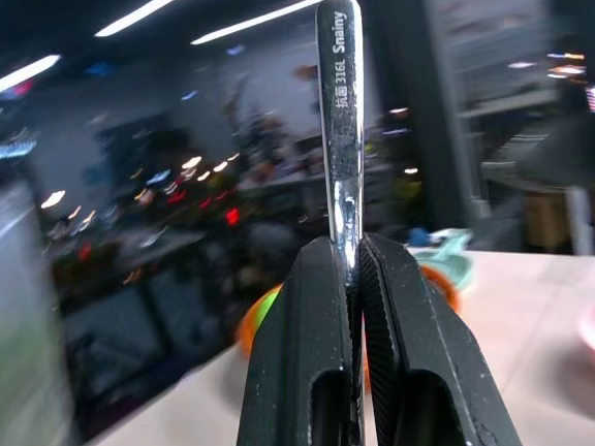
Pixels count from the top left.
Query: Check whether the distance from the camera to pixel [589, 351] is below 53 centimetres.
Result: yes
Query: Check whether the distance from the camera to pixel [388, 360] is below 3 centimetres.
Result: no
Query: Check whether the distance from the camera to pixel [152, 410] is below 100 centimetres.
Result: yes
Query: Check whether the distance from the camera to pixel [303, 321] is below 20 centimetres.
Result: yes
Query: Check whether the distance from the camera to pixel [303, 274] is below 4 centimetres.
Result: no
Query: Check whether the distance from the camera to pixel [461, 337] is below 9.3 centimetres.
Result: yes
